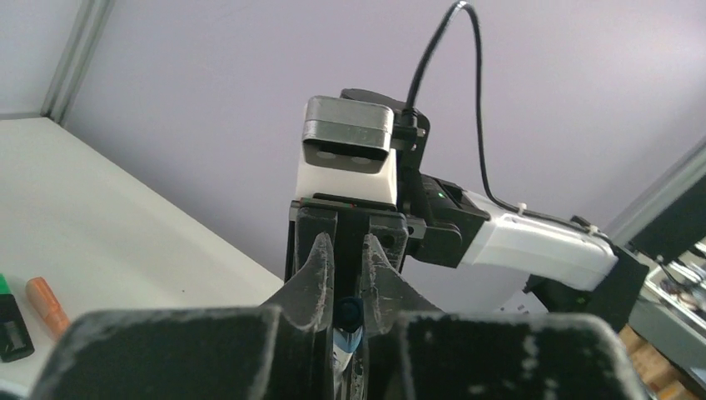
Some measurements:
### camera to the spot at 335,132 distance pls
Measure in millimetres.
168

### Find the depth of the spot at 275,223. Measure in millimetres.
750

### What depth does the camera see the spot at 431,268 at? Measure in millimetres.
751

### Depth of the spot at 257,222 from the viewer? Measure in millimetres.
752

